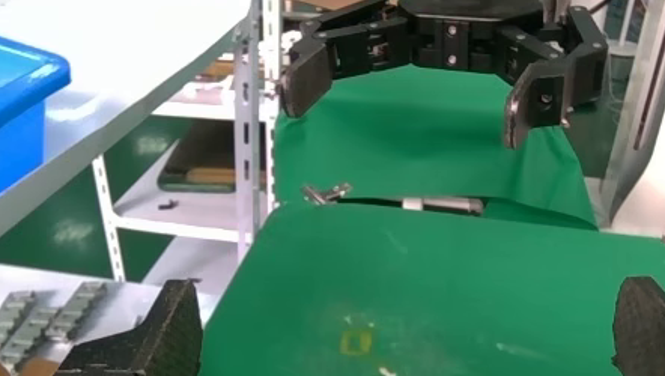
pixel [459, 146] depth value - 1.5 metres
foreground pick, pixel [333, 286] vs pixel [422, 104] - pixel [333, 286]
deeper of pixel [65, 250] and pixel [504, 161] - pixel [65, 250]
nearer the camera, pixel [116, 98] or pixel [38, 285] - pixel [116, 98]
pixel [65, 250] to pixel [504, 161] dist - 1.6 metres
direct distance pixel [459, 146]–pixel [38, 285] - 0.9 metres
